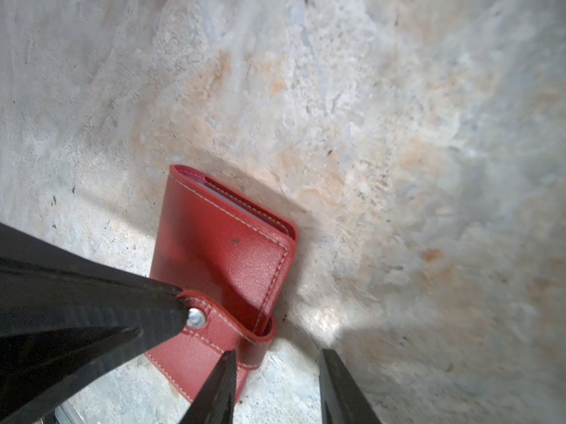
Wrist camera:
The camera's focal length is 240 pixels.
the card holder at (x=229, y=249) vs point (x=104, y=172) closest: the card holder at (x=229, y=249)
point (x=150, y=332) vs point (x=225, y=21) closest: point (x=150, y=332)
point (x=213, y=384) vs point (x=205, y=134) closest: point (x=213, y=384)
